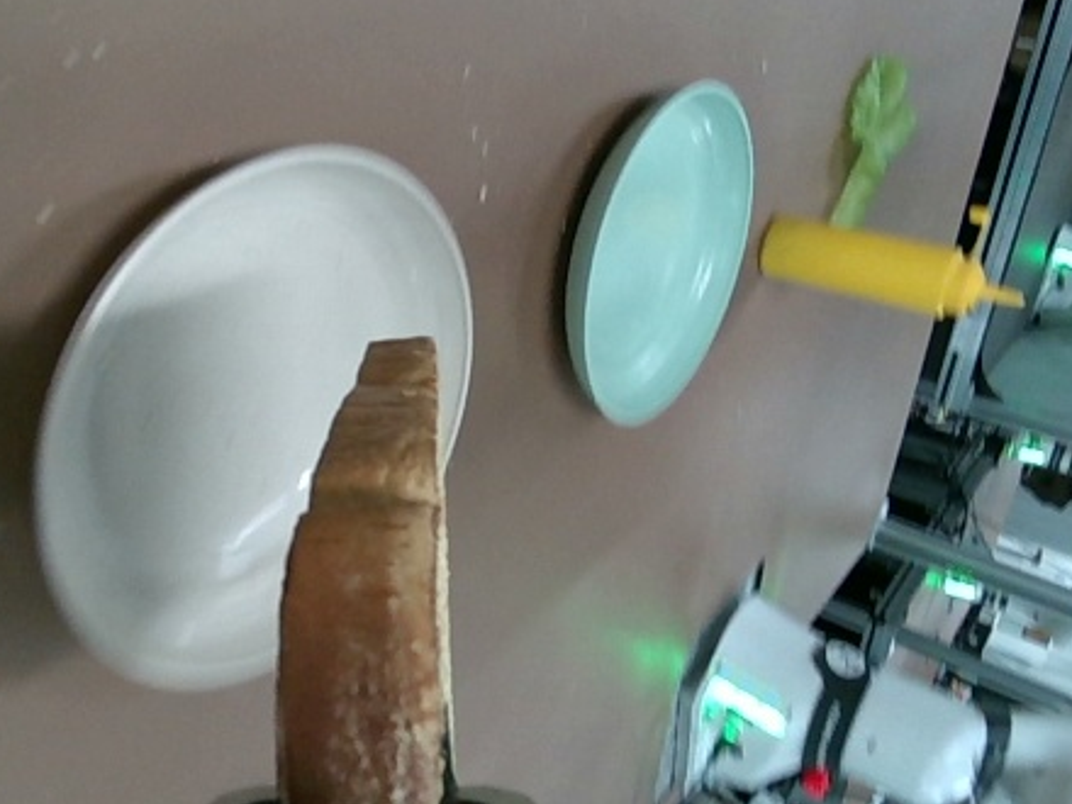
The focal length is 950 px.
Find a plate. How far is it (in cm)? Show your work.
Pixel: (210, 356)
Edges: (66, 617), (423, 191)
Apparent span = √((423 − 66)² + (617 − 191)²) = 556 px
True span ≈ 20.2 cm
Depth = focal length × true span / apparent span = 950 × 20.2 / 556 = 34.5 cm
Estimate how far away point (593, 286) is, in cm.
54.1
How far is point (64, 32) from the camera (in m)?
0.264
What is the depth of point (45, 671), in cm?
32.5
